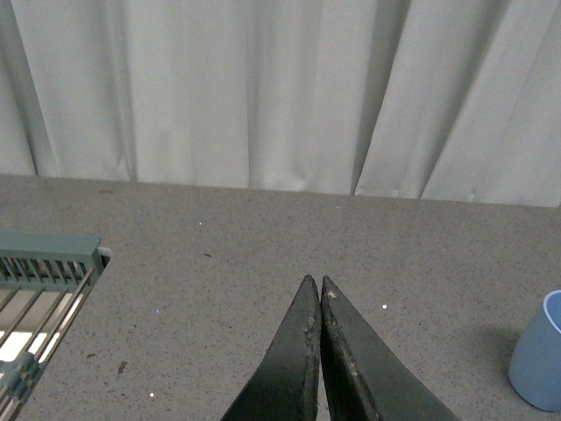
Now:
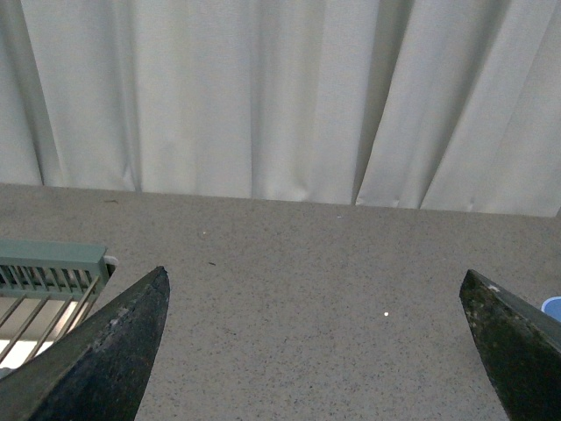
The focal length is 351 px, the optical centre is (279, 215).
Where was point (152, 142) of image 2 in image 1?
[146, 131]
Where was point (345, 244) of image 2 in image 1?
[344, 235]
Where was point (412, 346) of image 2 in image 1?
[410, 339]
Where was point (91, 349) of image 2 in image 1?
on the gripper
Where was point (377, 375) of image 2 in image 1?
hidden
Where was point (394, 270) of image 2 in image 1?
[393, 262]
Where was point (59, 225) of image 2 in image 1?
[53, 216]
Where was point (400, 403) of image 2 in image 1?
hidden
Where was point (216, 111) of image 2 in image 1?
[212, 99]
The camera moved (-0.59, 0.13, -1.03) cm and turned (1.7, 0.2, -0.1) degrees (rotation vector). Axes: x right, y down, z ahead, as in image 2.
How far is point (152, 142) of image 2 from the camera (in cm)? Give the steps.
Same point in image 1: (146, 131)
Lens distortion: small
With the camera's turn undone = (146, 131) rotated by (-1.7, -0.2, 0.1) degrees = (146, 142)
Shift in x = 146 - 152 = -6 px, too small to triangulate
Depth ~ 60.0 cm
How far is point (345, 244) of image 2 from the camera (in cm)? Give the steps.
Same point in image 1: (344, 235)
Lens distortion: small
With the camera's turn undone = (344, 235) rotated by (-1.7, -0.2, 0.1) degrees = (343, 246)
Shift in x = 343 - 345 = -2 px, too small to triangulate
Depth ~ 56.7 cm
